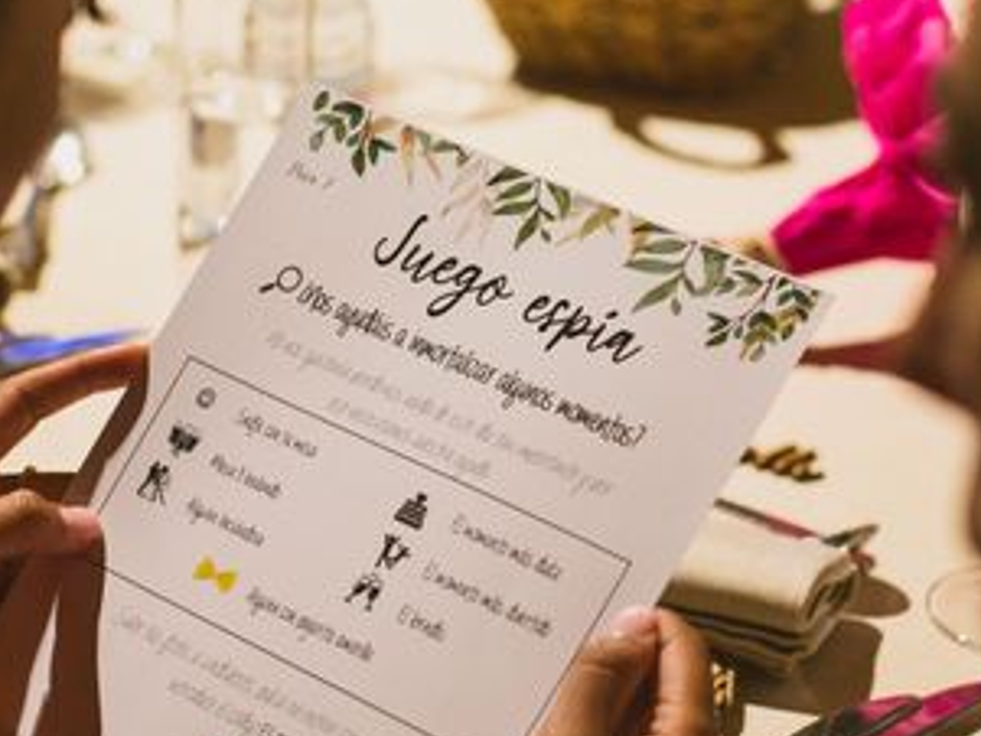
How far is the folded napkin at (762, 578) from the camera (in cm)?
101.6
